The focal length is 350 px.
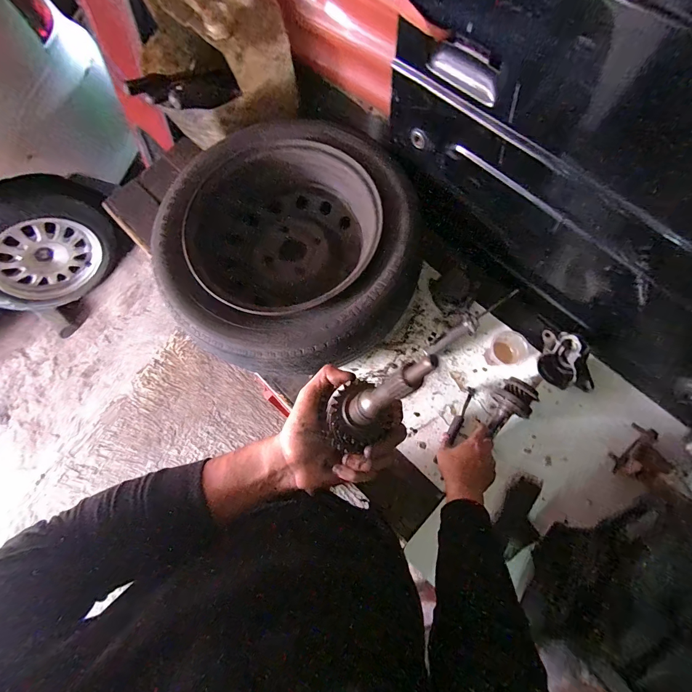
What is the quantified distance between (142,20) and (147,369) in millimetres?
1127

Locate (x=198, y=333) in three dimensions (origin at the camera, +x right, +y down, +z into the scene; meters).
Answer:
(-0.266, -0.023, 0.626)

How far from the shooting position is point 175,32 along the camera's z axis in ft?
2.492

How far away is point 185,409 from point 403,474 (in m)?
1.059

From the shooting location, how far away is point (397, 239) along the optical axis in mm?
626

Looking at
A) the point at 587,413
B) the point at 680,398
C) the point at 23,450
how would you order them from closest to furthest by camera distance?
the point at 680,398, the point at 587,413, the point at 23,450

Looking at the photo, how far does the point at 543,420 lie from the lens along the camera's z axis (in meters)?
0.711

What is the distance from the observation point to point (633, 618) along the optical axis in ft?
1.443

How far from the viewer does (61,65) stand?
1153 mm

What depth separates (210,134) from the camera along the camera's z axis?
2.481 feet

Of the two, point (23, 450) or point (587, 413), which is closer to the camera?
point (587, 413)

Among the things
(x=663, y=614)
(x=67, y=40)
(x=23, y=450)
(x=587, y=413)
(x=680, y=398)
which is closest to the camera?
(x=663, y=614)

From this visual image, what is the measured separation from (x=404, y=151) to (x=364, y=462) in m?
0.593

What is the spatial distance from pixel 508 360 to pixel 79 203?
5.582 feet

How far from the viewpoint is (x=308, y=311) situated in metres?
0.608

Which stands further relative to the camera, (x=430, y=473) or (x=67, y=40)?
(x=67, y=40)

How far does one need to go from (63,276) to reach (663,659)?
6.917 ft

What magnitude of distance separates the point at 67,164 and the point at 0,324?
78.0cm

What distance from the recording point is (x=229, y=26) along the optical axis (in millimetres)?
643

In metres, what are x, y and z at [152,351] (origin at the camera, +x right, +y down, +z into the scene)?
(-0.878, 0.024, 1.573)

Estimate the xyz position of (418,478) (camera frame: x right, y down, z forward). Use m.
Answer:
(0.144, 0.262, 0.688)

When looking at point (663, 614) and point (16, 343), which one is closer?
point (663, 614)

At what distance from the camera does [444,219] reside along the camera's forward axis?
0.716 m
